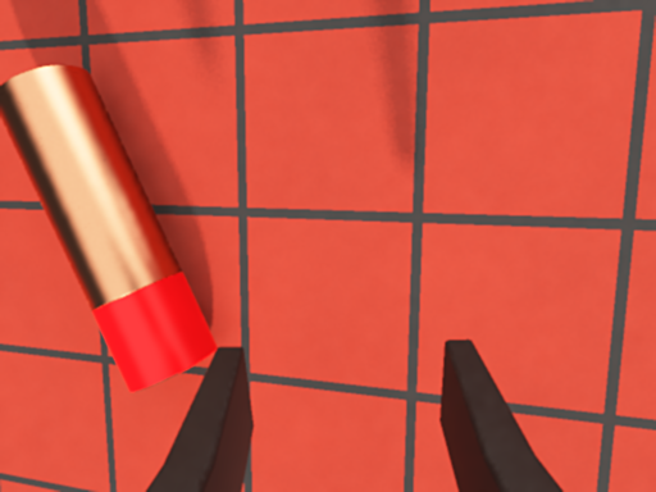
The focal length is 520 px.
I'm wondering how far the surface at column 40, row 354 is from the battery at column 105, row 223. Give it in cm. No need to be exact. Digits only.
6

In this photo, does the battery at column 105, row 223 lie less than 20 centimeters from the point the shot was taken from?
Yes.

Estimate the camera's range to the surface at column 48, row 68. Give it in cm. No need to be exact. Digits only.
11

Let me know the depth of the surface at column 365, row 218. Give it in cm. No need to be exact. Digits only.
11

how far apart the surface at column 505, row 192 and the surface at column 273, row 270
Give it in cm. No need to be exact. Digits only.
5

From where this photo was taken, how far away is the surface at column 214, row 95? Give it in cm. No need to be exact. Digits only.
12

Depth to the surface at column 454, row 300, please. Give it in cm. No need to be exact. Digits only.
11

